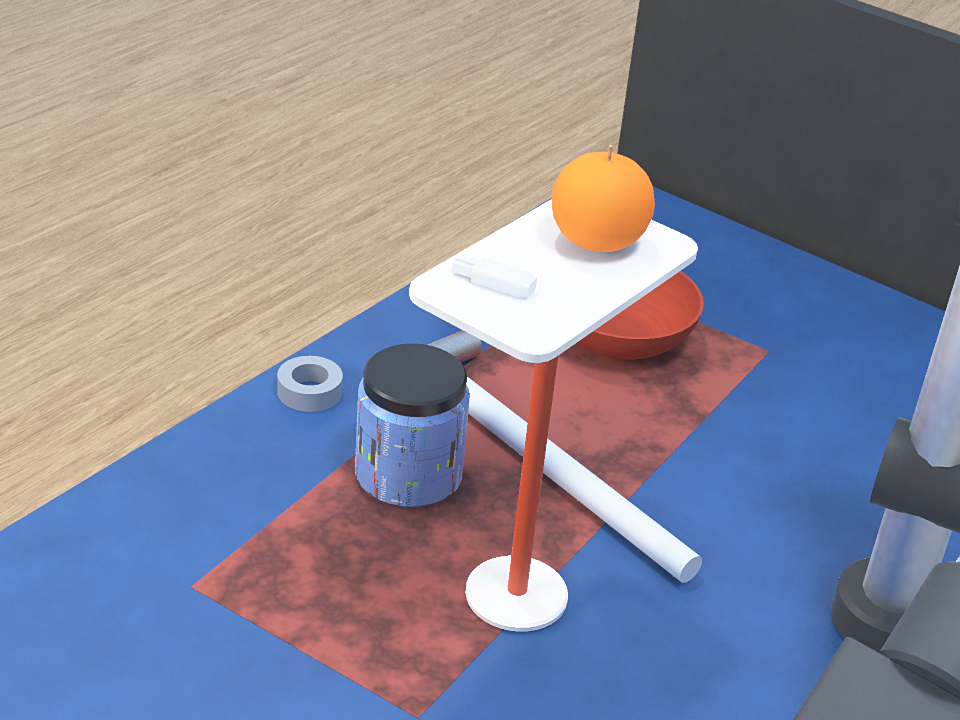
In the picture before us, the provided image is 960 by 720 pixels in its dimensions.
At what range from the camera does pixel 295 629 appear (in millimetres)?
1158

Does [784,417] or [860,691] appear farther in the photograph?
[784,417]

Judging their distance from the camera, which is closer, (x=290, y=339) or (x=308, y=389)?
(x=308, y=389)

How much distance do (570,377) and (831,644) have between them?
0.37 metres

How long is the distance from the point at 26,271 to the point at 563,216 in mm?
2228

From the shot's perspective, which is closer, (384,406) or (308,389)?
(384,406)

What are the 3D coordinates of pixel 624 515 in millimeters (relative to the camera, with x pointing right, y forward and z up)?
(114, 1255, -123)

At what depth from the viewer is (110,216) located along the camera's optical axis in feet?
10.62

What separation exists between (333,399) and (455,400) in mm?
179

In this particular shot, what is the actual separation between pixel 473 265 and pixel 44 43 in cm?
312.4

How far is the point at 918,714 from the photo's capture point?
767 millimetres

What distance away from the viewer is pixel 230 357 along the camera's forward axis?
2.88m

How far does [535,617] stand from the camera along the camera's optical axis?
1176 millimetres

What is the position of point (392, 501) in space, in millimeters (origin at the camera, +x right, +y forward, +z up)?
(-70, 1268, -113)

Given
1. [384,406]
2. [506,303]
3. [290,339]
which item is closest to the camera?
[506,303]

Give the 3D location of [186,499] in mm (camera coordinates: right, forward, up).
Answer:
(-233, 1265, -111)

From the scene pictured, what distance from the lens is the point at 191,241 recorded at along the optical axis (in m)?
3.18

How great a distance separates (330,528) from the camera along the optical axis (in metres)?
1.25

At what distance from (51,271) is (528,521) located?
2110mm

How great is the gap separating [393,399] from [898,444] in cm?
37.5

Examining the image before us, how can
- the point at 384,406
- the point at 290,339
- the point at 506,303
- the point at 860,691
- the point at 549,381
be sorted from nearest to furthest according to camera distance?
the point at 860,691
the point at 506,303
the point at 549,381
the point at 384,406
the point at 290,339

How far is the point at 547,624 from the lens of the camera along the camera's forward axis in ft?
3.86

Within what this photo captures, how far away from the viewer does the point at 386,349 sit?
1.27 m
